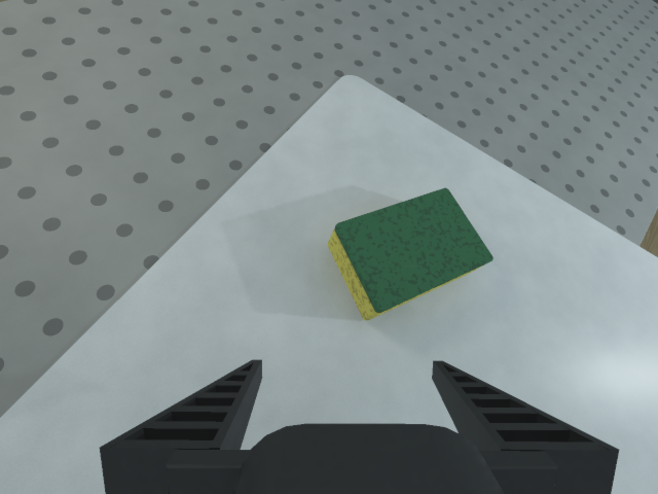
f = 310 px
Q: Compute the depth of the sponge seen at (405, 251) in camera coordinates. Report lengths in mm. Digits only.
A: 210
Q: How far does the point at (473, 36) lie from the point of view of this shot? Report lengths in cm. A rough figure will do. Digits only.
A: 40
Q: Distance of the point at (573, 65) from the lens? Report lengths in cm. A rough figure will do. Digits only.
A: 42
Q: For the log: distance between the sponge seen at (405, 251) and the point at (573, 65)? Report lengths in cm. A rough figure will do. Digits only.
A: 43
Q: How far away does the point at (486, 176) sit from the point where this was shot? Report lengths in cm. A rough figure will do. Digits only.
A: 30
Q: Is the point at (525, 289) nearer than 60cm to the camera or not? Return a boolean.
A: true
